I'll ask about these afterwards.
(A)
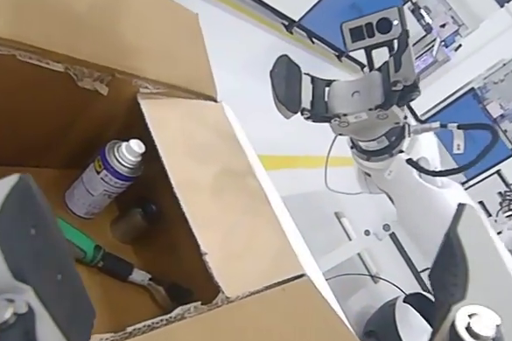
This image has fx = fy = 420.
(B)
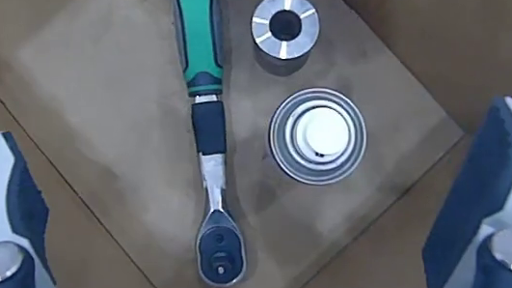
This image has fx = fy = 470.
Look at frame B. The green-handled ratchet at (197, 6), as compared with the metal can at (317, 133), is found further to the left in the image.
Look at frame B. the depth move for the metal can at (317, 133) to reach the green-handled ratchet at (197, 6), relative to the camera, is farther
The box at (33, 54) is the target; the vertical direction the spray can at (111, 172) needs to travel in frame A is up.
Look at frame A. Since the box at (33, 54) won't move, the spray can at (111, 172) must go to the left in the image to meet it.
